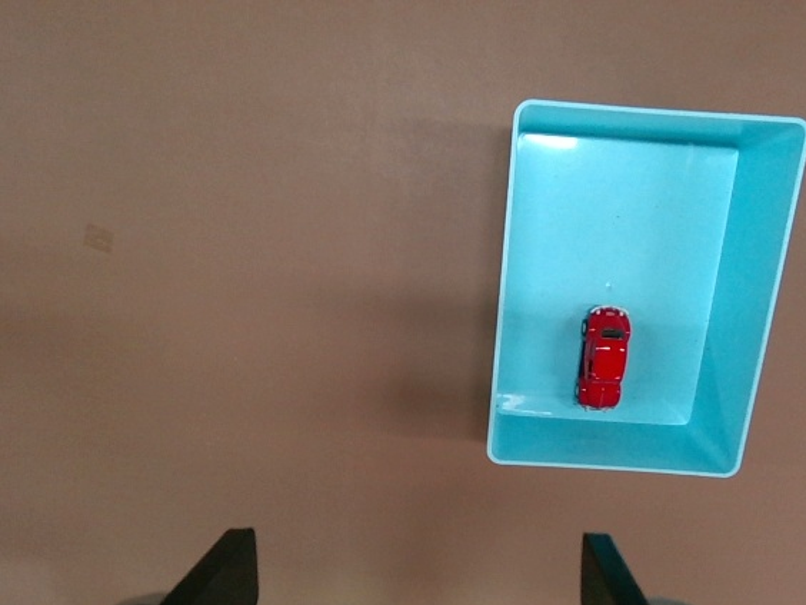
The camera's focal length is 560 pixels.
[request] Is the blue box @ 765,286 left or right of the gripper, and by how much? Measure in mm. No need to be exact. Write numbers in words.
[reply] Right: two hundred eighty-five millimetres
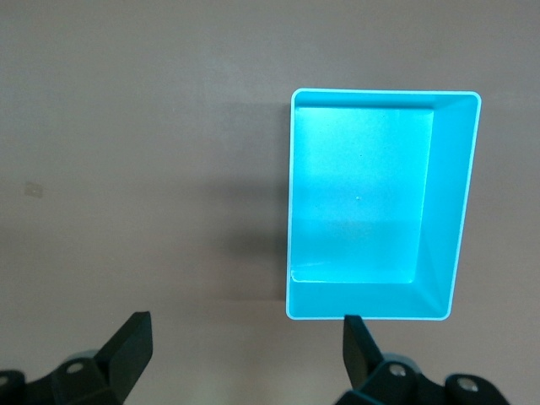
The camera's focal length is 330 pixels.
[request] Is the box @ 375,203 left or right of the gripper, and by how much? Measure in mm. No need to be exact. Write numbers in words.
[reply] Right: one hundred eighty-seven millimetres
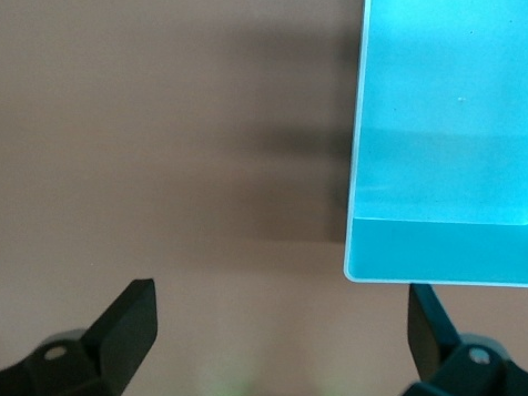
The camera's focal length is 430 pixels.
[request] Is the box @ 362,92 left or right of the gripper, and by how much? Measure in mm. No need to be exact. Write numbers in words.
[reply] Right: fifty-two millimetres
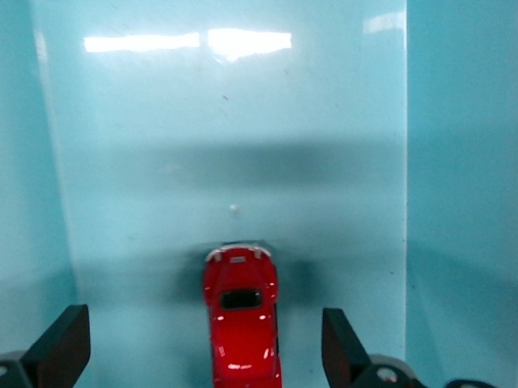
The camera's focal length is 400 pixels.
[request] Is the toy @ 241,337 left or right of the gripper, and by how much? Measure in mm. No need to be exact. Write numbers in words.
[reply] Right: fifteen millimetres
